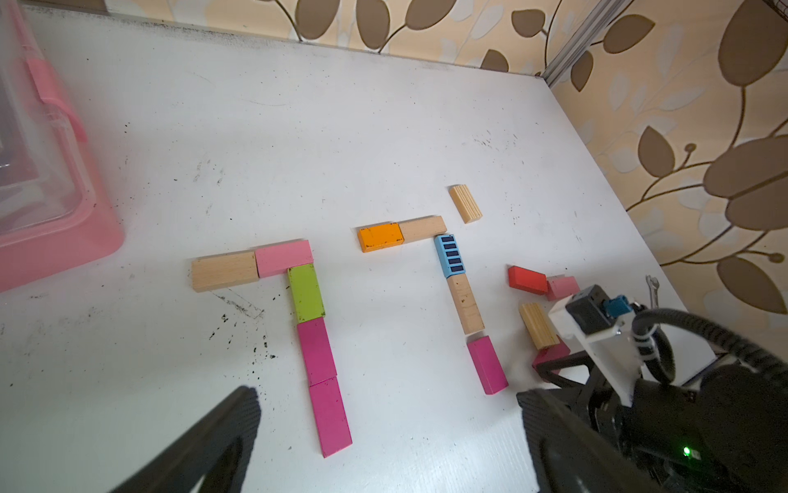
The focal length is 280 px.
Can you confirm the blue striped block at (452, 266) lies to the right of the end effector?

Yes

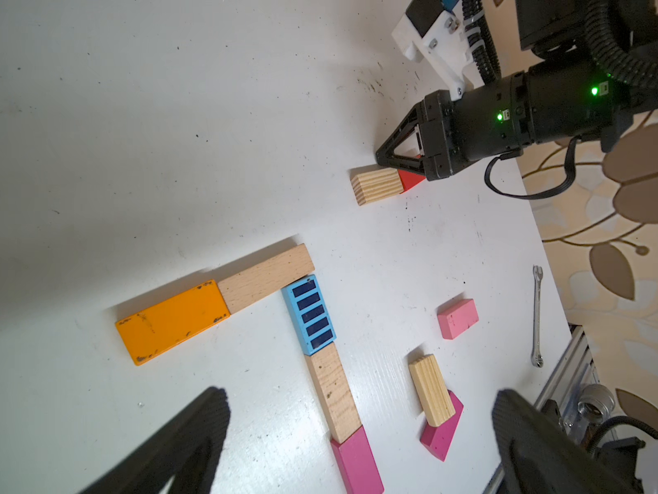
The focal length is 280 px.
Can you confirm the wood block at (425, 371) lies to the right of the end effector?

Yes

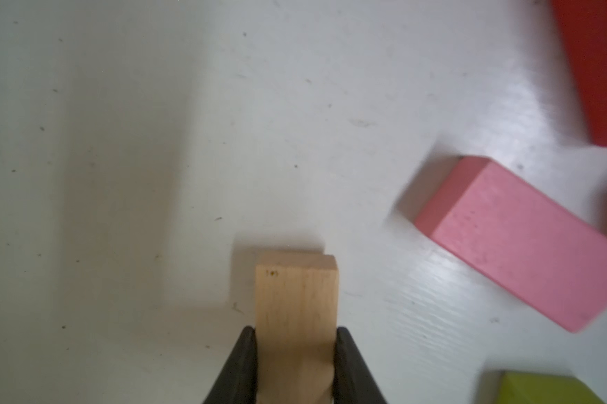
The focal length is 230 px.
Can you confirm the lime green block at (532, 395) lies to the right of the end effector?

Yes

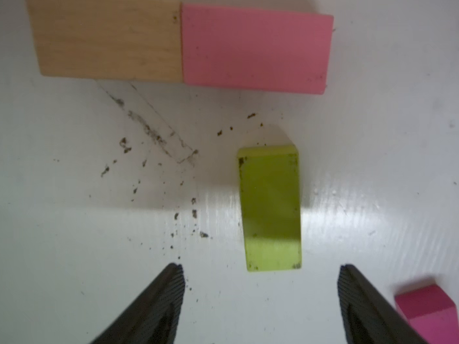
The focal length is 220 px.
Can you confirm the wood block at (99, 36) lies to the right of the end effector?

No

